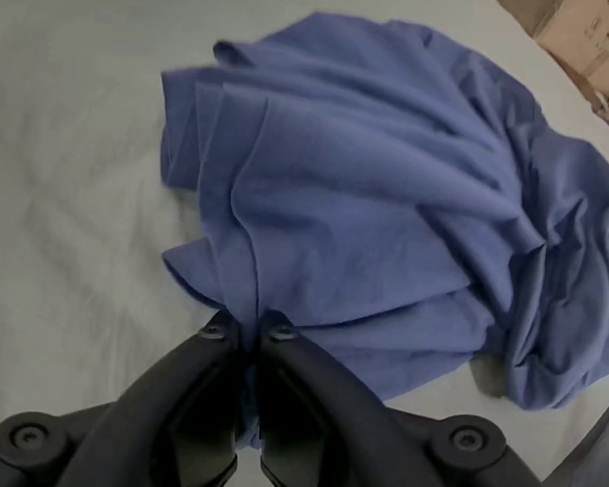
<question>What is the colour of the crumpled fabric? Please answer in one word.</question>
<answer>Blue</answer>
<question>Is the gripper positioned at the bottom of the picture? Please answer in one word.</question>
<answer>Yes</answer>
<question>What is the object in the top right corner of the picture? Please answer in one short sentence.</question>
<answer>It appears to be a brown cardboard box.</answer>
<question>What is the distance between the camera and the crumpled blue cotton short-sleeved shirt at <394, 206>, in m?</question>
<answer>Estimated at 0.145 metres.</answer>
